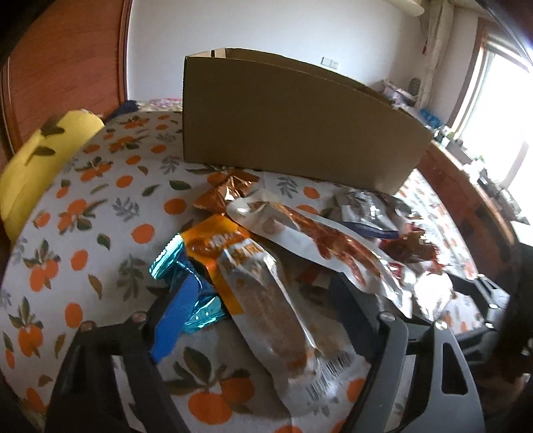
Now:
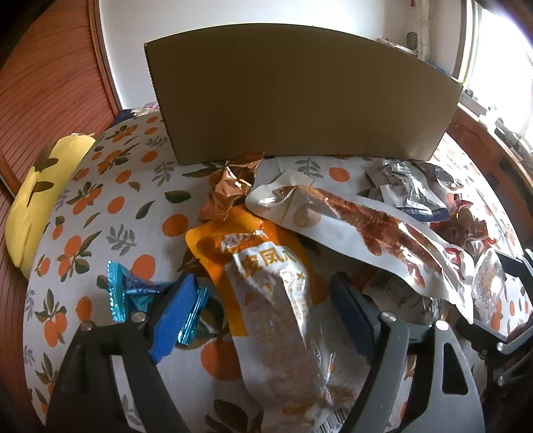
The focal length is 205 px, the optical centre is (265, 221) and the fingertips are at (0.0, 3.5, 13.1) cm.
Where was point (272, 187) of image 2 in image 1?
[248, 201]
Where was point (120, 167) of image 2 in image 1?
[131, 151]
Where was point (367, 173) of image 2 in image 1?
[335, 195]
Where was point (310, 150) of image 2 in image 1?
[293, 171]
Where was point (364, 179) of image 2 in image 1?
[331, 200]
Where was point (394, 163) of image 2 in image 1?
[359, 192]
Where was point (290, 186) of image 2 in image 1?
[262, 201]
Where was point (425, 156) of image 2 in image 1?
[391, 191]
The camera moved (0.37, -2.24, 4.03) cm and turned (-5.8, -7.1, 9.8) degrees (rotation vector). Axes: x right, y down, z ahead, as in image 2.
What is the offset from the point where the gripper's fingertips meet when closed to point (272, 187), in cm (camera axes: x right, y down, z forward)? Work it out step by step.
In image 1: (248, 201)
Lens distortion: small
Without the rotation = (248, 201) rotated by (5.8, 7.1, -9.8) degrees = (268, 181)
Shift in y = 181 - 187 = -6 px, too small to triangulate
Estimated depth ~ 14.6 cm
Right of the camera = (x - centre x) * depth / focal length = (272 - 265) * 14.6 / 205 = 0.5 cm
Down from the camera = (y - centre y) * depth / focal length = (187 - 221) * 14.6 / 205 = -2.4 cm
Offset = (right, down, depth) - fingertips = (0.5, -2.4, 14.6) - (0.0, 3.5, 13.1) = (0.5, -5.9, 1.5) cm
Is that point where the fingertips would close? no
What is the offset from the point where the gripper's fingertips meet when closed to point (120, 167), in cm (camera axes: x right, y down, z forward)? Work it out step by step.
In image 1: (131, 151)
Lens distortion: noticeable, but triangulation still works here
Without the rotation = (131, 151) rotated by (5.8, 7.1, -9.8) degrees = (150, 154)
Shift in x = 150 - 120 = 30 px
Pixels from centre = 150 - 265 = -115 px
Depth = (focal length * move right - pixels from centre * move ahead) / shift = (205 * 0.37 - (-115) * 4.03) / 30 = (75.85 - (-463.45)) / 30 = 539.3 / 30 = 18.0 cm
Right of the camera ~ -16.1 cm
Down from the camera ~ -6.0 cm
Offset = (right, down, depth) - fingertips = (-16.1, -6.0, 18.0) - (0.0, 3.5, 13.1) = (-16.1, -9.5, 4.9) cm
Is that point where the fingertips would close? no
